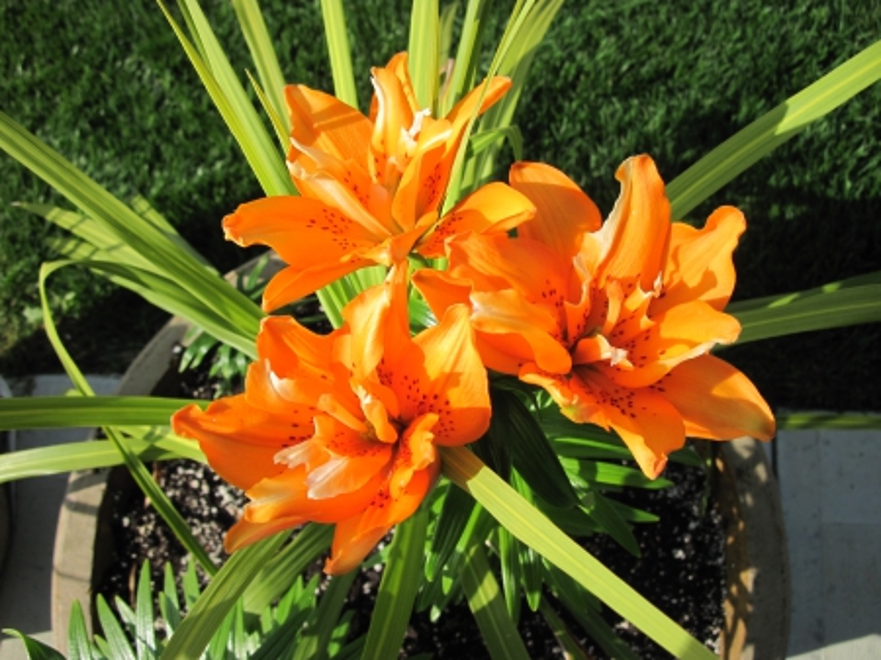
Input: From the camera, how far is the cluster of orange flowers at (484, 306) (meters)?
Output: 0.672 m
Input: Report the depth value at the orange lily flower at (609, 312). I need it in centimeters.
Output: 70.4 cm
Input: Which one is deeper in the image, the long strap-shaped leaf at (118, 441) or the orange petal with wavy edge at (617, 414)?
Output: the long strap-shaped leaf
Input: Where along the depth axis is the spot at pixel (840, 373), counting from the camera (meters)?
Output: 1.284 m
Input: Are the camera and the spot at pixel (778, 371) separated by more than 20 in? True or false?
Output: true
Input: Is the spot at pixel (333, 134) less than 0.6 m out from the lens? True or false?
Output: false
